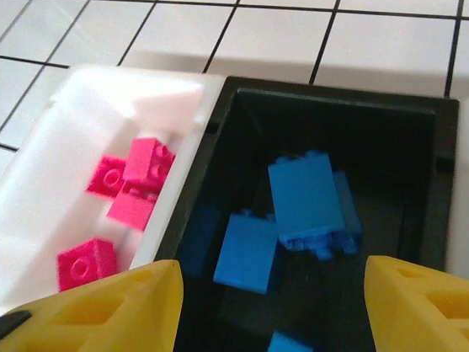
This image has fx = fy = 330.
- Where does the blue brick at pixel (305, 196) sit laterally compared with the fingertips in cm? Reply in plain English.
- The left/right displacement of the blue brick at pixel (305, 196) relative to the tool tip is 1.8 cm right.
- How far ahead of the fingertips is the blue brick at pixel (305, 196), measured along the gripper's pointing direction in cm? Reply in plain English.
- The along-axis distance from the fingertips to the blue brick at pixel (305, 196) works out to 6.8 cm.
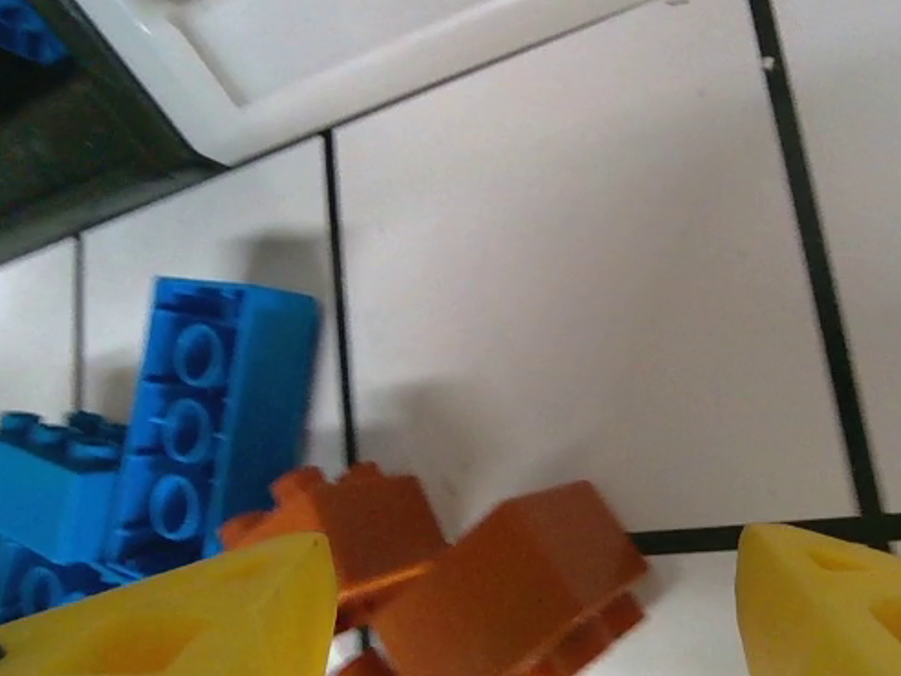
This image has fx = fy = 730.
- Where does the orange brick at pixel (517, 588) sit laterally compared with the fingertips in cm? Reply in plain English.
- The left/right displacement of the orange brick at pixel (517, 588) relative to the tool tip is 0.2 cm left.
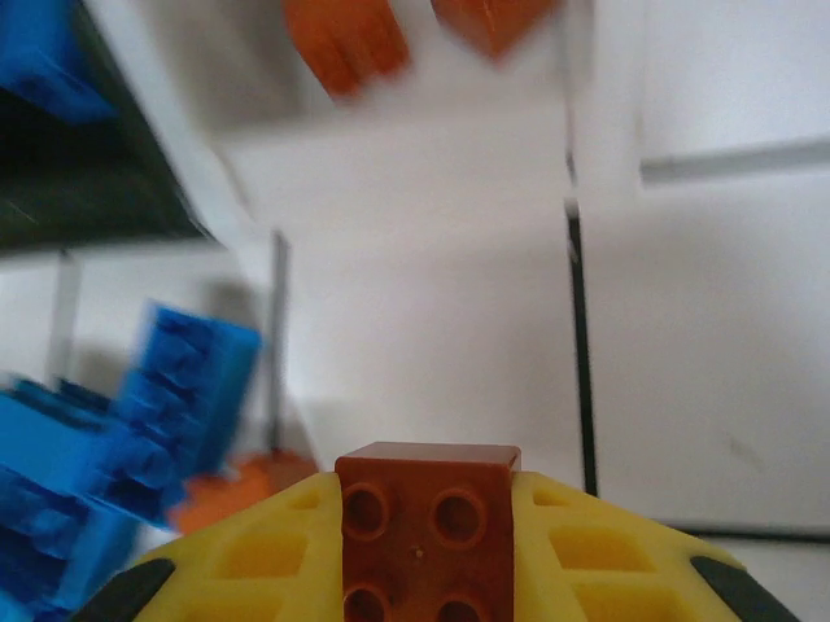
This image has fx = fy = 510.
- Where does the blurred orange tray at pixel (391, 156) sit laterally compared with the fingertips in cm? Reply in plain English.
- The left/right displacement of the blurred orange tray at pixel (391, 156) relative to the tool tip is 0.9 cm left.
